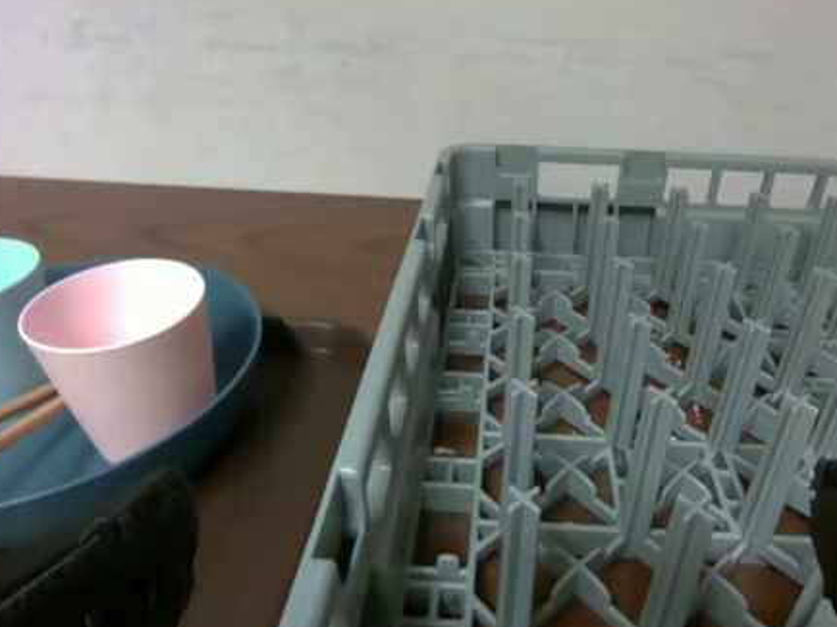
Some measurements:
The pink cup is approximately 7.2 centimeters in width.
